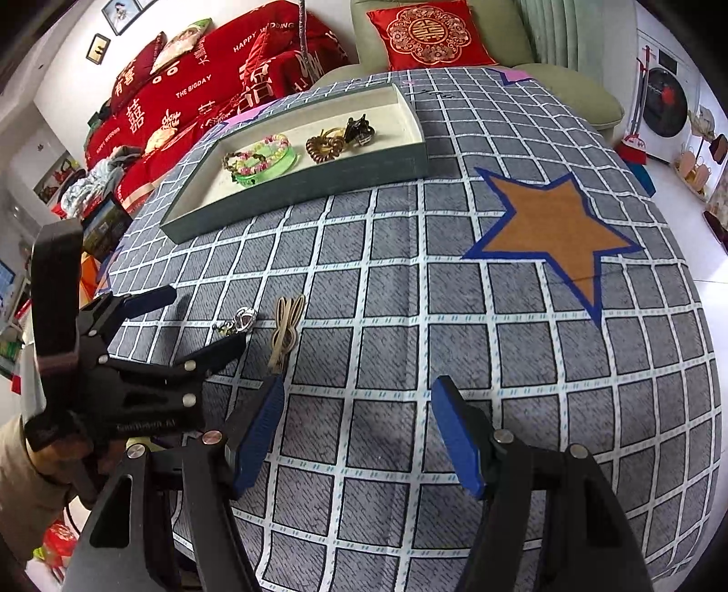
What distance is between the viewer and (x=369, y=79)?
0.408 meters

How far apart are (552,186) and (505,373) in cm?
17.1

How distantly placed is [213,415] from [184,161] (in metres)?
0.553

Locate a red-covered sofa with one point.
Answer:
(205, 91)

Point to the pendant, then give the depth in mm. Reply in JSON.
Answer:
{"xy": [241, 321], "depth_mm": 188}

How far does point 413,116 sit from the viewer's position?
226 millimetres

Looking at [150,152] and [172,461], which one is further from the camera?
[150,152]

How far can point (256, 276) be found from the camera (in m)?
0.208

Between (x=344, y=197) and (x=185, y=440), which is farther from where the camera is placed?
(x=344, y=197)

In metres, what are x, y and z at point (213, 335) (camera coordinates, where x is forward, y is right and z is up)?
(0.192, -0.108, -0.018)

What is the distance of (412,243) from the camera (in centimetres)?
18.2

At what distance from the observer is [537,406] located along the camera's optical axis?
11.5 centimetres

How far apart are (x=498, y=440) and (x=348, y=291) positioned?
12.8 centimetres

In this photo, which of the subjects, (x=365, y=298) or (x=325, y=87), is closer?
(x=365, y=298)

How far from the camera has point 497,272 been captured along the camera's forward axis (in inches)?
6.16

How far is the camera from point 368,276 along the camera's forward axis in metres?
0.179

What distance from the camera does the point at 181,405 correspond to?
0.113m

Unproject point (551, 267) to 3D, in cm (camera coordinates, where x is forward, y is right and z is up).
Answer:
(14.7, 12.5, 2.9)

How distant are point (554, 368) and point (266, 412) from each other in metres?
0.142
